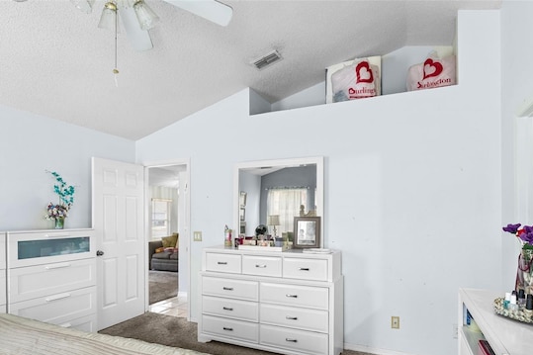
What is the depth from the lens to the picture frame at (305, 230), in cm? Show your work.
Opposite edges: (307, 216), (307, 248)
Real size across the line of sight: about 31.4 cm
Apparent size = 248 - 216 = 32 px
Focal length: about 310 px
Distance = focal length * real size / apparent size = 310 * 31.4 / 32 = 304.2 cm
